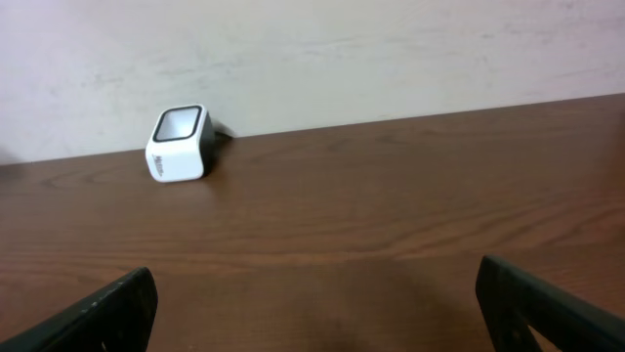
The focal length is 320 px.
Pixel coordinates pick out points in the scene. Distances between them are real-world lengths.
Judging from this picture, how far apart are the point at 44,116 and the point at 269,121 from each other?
0.430 metres

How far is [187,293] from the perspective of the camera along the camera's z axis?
0.305 meters

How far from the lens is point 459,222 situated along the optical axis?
0.339m

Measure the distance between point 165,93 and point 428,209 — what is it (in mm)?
481

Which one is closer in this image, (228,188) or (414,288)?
(414,288)

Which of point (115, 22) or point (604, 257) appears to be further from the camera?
point (115, 22)

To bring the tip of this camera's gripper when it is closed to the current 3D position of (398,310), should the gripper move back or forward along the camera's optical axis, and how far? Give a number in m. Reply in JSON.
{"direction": "forward", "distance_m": 0.166}

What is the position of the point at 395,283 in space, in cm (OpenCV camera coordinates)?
(7.7, 9.8, 28.5)

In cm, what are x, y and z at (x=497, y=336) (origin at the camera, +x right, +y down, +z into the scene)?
(5.0, 4.3, 8.4)

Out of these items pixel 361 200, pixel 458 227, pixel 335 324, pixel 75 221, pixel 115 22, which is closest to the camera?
pixel 335 324

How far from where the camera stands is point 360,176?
0.440m

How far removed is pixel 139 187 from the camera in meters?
0.495

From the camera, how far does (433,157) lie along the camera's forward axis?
45.6 centimetres

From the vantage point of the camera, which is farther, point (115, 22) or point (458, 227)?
point (115, 22)

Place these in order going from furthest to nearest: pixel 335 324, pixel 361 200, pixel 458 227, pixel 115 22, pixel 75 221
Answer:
pixel 115 22
pixel 75 221
pixel 361 200
pixel 458 227
pixel 335 324

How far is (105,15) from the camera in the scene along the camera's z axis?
1.653 ft

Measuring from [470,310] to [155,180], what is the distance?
465mm

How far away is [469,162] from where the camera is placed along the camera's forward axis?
0.434 metres

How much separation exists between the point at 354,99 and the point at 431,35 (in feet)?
0.517

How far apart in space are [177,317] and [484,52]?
575mm

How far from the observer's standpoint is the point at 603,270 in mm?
267

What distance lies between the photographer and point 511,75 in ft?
1.760

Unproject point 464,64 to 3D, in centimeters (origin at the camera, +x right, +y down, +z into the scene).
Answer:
(25.9, -18.5, 52.8)

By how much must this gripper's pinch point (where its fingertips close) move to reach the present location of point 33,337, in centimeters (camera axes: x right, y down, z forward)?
(-5.0, -0.5, -3.8)

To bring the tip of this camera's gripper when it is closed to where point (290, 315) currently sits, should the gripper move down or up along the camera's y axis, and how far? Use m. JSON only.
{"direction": "down", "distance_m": 0.085}

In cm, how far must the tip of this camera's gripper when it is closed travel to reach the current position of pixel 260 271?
23.6

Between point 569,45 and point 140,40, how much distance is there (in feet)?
2.307
